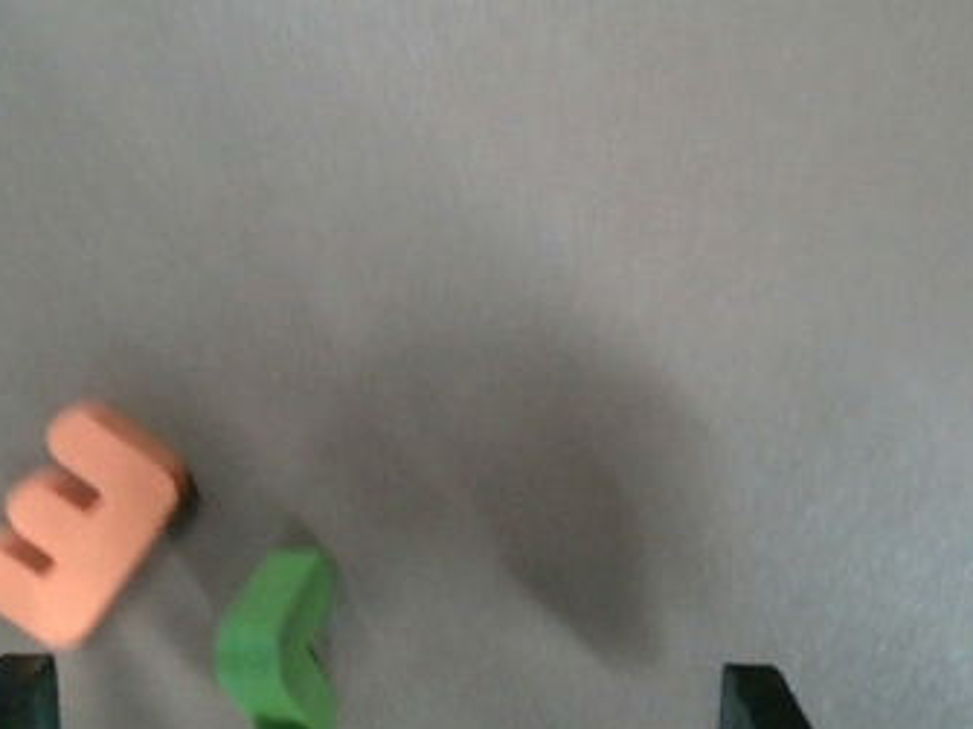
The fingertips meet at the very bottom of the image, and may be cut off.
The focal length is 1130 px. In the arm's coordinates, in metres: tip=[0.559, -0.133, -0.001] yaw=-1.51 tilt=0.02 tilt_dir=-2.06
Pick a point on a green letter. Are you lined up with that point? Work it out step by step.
Green letter: pixel (274, 698)
Spot straight below the gripper: (393, 699)
Gap right in the image ≈ -0.013 m
Gap up in the image ≈ 0.013 m
Image right, in the arm's axes = (cos(yaw), sin(yaw)) = (cos(-1.51), sin(-1.51)) = (0.061, -0.998)
Image up, in the arm's axes = (-sin(yaw), cos(yaw)) = (0.998, 0.061)
Move = gap right * image right + gap up * image up = -0.013 * (0.061, -0.998) + 0.013 * (0.998, 0.061) = (0.012, 0.014) m
New position = tip + move = (0.559, -0.133) + (0.012, 0.014) = (0.571, -0.119) m
Distance to move = sqrt(0.012^2 + 0.014^2) = 0.018 m
Lined up (within 0.02 m)? 0.018 < 0.02, so yes
